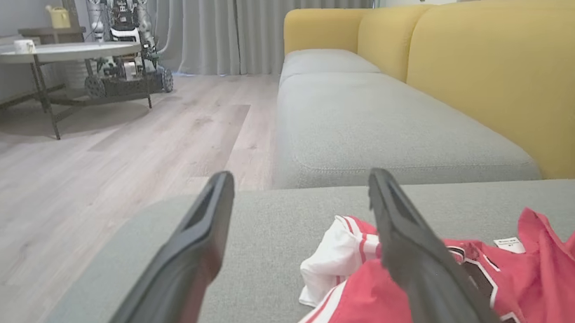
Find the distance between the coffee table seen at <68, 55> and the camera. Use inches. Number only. 67.0
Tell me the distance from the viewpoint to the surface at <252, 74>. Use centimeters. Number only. 354.4
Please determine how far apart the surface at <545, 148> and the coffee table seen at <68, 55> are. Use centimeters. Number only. 201.0
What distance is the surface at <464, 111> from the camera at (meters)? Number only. 1.054
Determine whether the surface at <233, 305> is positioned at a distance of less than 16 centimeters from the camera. nope
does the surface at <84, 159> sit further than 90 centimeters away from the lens yep
